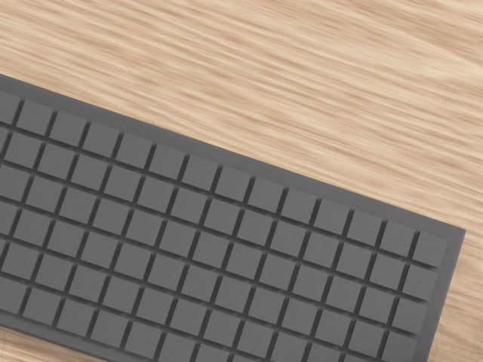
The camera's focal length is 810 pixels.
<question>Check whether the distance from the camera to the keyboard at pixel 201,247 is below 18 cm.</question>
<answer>no</answer>
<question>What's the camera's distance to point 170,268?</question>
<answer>43.8 cm from the camera.</answer>
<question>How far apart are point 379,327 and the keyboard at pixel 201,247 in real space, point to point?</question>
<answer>Looks like 10.7 cm.</answer>
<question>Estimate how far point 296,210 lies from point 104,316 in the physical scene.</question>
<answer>Estimated: 11.8 cm.</answer>
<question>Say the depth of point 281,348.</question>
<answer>It's roughly 43.6 cm from the lens.</answer>
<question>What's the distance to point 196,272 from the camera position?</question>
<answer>The depth is 43.8 cm.</answer>
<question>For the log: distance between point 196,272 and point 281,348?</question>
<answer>6.1 cm</answer>
